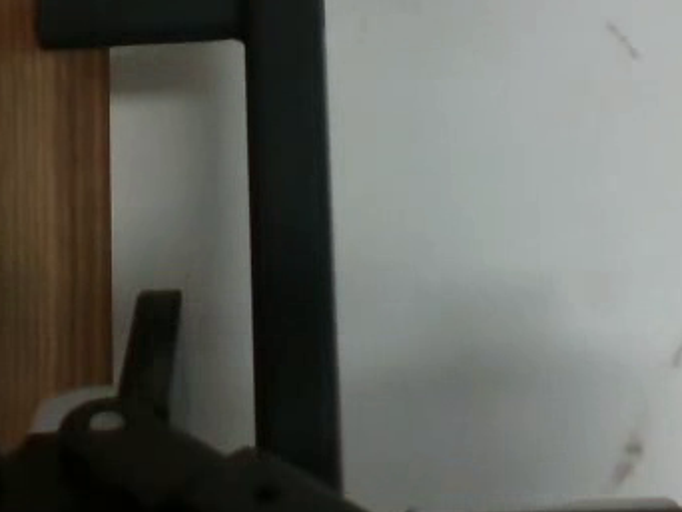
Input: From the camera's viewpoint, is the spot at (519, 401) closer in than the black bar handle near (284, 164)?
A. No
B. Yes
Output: A. No
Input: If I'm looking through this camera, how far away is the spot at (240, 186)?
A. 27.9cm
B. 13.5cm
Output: A. 27.9cm
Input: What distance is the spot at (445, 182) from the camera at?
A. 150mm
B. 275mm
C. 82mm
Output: B. 275mm
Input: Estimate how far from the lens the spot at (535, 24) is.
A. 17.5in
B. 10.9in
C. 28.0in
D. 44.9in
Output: B. 10.9in
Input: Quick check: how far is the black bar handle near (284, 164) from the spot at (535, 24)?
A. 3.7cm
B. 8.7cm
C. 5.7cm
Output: B. 8.7cm
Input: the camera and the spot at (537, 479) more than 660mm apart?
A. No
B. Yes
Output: A. No
